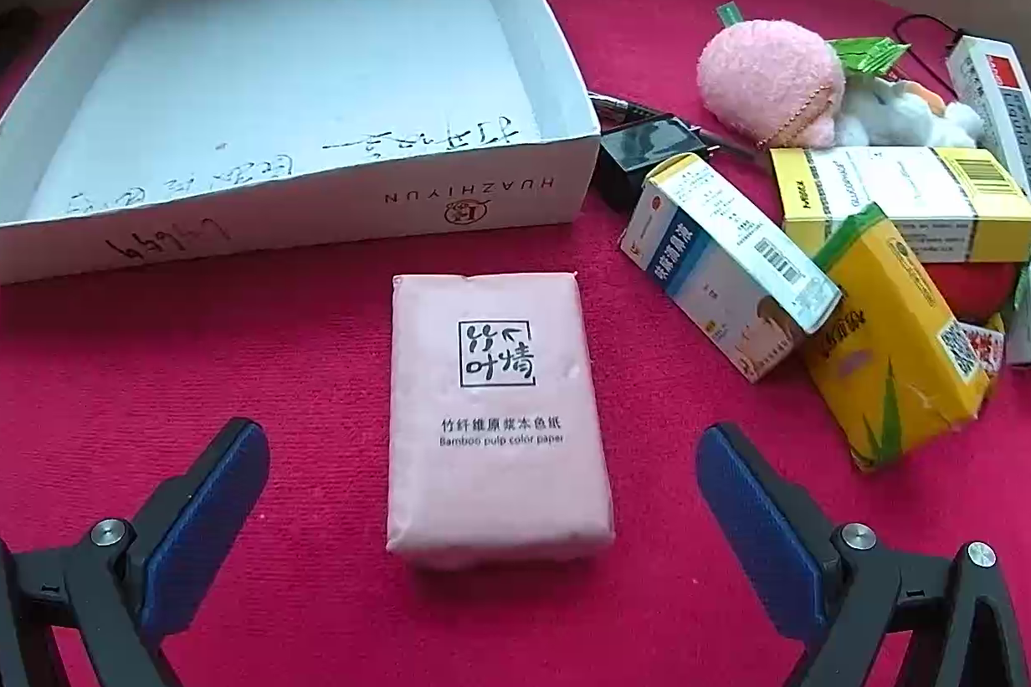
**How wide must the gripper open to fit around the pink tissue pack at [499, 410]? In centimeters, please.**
4.8 cm

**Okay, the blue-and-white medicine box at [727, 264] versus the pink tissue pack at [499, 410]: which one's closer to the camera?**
The pink tissue pack

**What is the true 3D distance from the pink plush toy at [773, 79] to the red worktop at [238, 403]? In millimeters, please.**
236 mm

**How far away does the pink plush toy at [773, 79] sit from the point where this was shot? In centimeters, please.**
18.2 cm

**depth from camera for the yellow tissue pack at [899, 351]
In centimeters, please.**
11.4 cm

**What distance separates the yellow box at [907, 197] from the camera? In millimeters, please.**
142 mm

